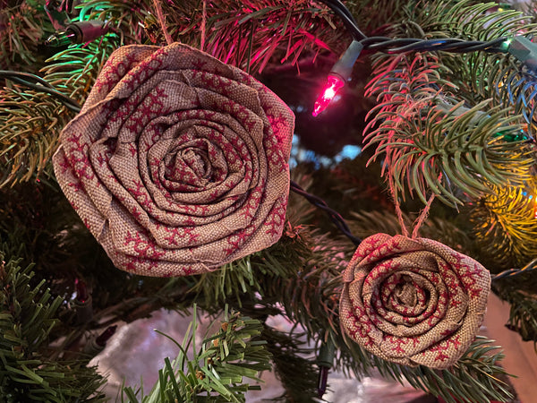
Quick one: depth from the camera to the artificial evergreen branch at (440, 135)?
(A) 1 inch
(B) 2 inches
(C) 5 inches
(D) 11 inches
(D) 11 inches
